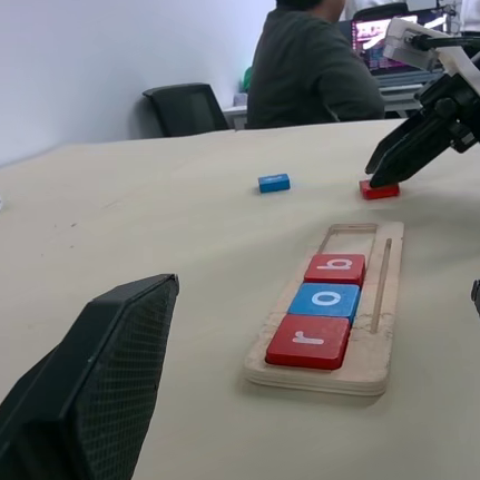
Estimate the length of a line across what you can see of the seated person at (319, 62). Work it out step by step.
Actual span ≈ 25.2 cm
Edge pixels: (252, 62), (363, 62)
Apparent span = 363 - 252 = 111 px
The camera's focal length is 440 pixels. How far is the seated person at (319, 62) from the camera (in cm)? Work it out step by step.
Distance from the camera = focal length * actual span / apparent span = 440 * 25.2 / 111 = 99.9 cm
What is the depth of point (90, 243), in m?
0.38
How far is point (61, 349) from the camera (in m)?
0.07
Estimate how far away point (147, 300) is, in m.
0.08
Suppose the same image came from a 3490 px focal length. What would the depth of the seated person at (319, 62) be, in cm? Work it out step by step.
Distance from the camera = focal length * actual span / apparent span = 3490 * 25.2 / 111 = 792.3 cm
